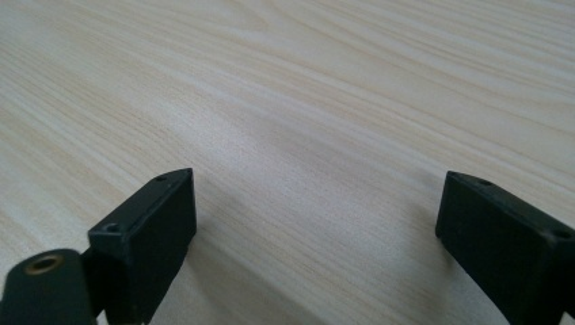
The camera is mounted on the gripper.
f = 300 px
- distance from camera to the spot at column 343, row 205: 108mm.
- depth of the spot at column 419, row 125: 124mm.
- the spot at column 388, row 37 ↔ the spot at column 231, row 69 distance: 81mm.
